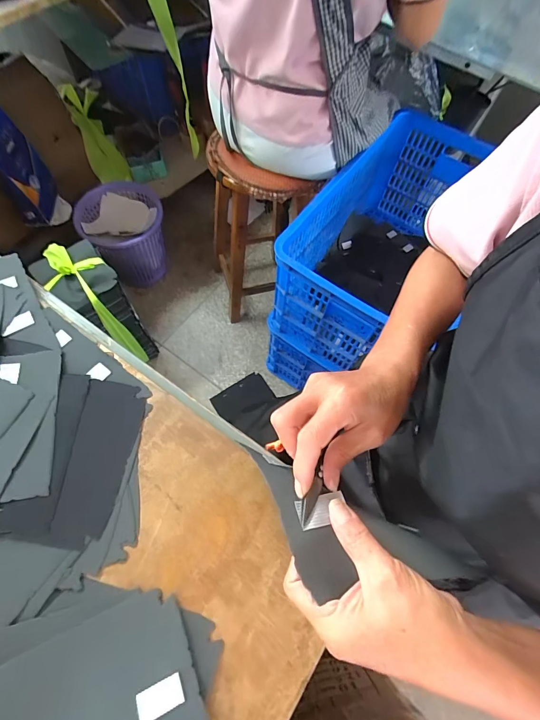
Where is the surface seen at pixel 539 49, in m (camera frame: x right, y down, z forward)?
(0.828, -0.953, 1.064)

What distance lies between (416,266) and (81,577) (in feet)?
1.500

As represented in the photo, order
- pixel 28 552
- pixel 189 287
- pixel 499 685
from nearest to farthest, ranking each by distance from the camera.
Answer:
pixel 499 685
pixel 28 552
pixel 189 287

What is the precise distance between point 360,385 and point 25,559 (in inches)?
13.49

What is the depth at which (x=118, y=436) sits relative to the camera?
383 mm

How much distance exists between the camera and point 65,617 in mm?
310

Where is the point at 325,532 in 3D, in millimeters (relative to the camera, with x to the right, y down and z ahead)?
(37, 114, 230)

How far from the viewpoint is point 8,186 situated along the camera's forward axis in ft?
3.629

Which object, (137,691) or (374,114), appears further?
(374,114)

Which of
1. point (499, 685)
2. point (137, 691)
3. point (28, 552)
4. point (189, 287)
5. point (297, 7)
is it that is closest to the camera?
point (499, 685)

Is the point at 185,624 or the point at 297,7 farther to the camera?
the point at 297,7

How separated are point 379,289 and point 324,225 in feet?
0.849

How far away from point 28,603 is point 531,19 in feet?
5.621

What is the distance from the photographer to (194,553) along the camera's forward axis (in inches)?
13.36

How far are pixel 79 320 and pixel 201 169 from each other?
1153 mm

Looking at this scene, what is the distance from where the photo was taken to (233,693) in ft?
0.982

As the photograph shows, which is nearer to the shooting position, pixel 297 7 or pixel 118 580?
pixel 118 580

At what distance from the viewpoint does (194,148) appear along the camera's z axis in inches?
51.63

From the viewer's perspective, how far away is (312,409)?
0.795 ft

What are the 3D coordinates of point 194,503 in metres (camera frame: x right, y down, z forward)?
(-0.078, 0.148, 0.357)

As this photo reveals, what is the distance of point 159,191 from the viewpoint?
4.480ft

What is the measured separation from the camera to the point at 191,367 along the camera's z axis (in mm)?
1281

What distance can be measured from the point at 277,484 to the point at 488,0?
4.086 ft
